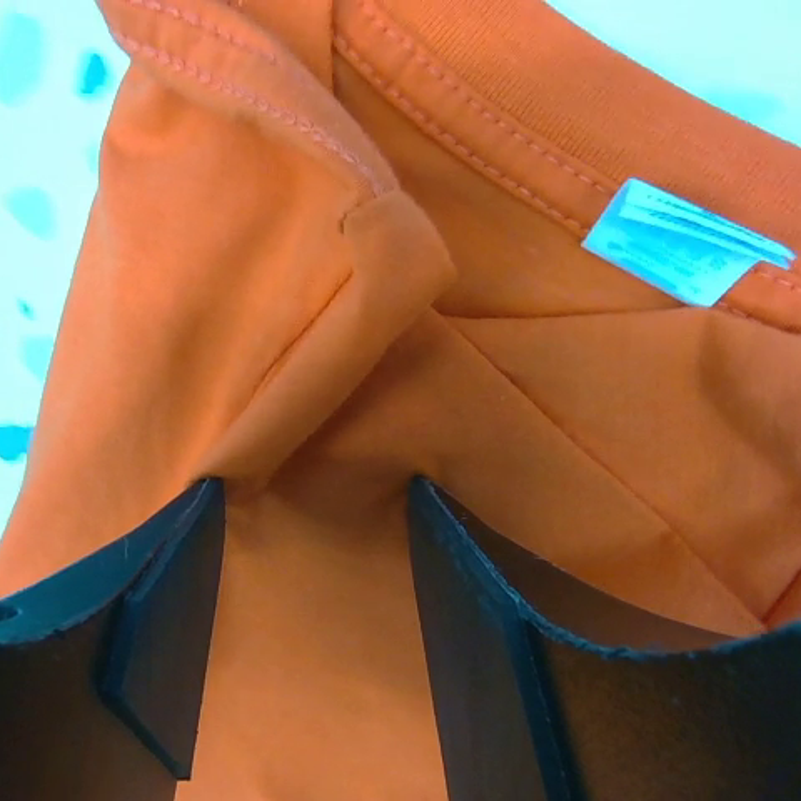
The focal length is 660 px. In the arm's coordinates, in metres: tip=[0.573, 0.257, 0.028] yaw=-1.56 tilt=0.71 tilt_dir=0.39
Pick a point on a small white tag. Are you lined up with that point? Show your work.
Small white tag: at (683, 239)
Going straight down, the gripper lands at: (314, 489)
Error right in the image ~ 0.070 m
Error up in the image ~ 0.054 m
Image right, in the arm's axes = (cos(yaw), sin(yaw)) = (cos(-1.56), sin(-1.56)) = (0.011, -1.000)
Image up, in the arm's axes = (-sin(yaw), cos(yaw)) = (1.000, 0.011)
Move = error right * image right + error up * image up = 0.070 * (0.011, -1.000) + 0.054 * (1.000, 0.011) = (0.055, -0.069) m
Goal = tip + move = (0.573, 0.257) + (0.055, -0.069) = (0.628, 0.188) m
Distance to move = sqrt(0.055**2 + (-0.069)**2) = 0.088 m
Lined up (within 0.02 m)? 0.088 >= 0.02, so no
